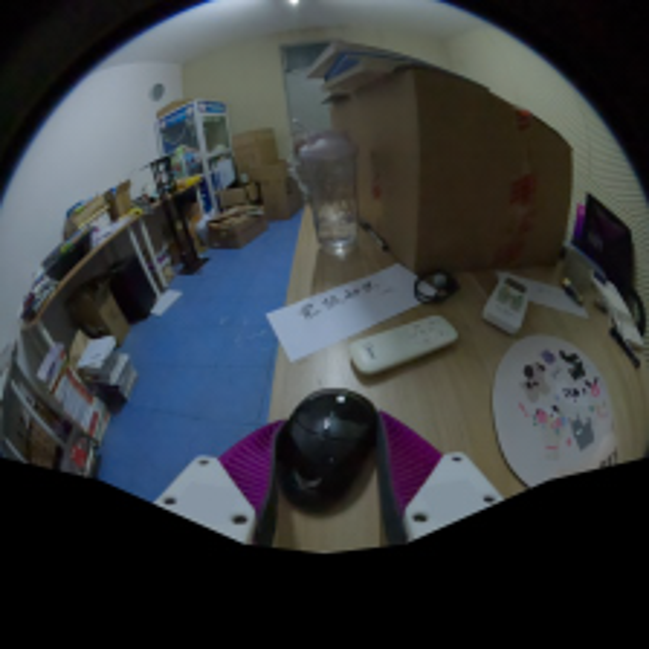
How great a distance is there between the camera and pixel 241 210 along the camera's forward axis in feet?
7.977

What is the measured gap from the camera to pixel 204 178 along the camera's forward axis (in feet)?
7.793

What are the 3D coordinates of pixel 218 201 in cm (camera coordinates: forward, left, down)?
(259.3, 127.3, -146.9)

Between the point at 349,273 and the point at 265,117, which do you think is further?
the point at 265,117

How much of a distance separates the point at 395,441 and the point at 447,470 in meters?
0.039

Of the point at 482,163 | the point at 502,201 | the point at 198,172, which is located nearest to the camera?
the point at 482,163

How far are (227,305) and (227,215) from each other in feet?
4.103

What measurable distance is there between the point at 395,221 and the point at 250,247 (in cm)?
226.3

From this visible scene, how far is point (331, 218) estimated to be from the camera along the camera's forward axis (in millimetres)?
393

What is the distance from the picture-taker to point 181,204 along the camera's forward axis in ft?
6.374

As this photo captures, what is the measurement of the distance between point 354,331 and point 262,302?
1.467m

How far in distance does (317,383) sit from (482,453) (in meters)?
0.170

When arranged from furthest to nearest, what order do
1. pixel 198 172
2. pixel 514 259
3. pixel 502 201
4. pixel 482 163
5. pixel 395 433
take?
pixel 198 172, pixel 514 259, pixel 502 201, pixel 482 163, pixel 395 433

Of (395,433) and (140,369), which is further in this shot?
(140,369)

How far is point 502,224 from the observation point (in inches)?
11.95

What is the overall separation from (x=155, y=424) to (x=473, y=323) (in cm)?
135.6

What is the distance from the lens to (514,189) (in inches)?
10.18

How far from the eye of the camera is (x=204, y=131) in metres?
2.142

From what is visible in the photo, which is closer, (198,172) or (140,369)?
(140,369)

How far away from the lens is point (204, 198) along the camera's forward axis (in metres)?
2.520

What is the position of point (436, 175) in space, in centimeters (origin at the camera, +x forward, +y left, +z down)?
(25.6, -14.0, -18.7)

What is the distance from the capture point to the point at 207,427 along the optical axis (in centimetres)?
99.3

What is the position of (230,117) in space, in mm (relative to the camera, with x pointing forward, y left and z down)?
(2396, 1309, -2855)
